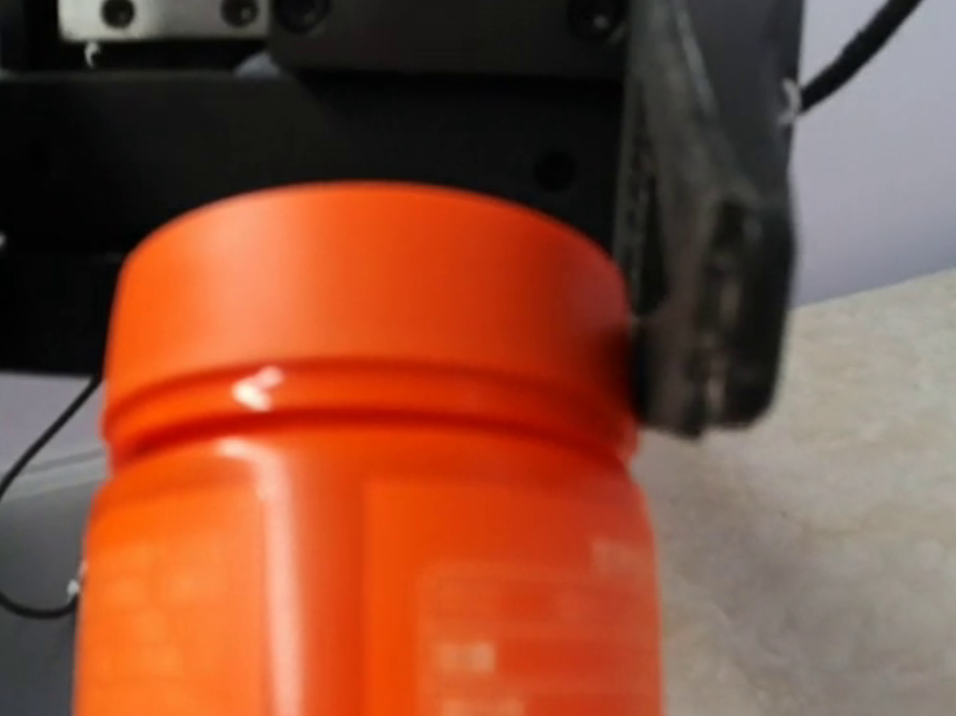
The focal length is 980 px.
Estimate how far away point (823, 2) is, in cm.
69.3
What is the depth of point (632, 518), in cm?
7.5
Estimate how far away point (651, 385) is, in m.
0.085
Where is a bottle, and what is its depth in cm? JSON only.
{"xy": [367, 624], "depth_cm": 6.2}
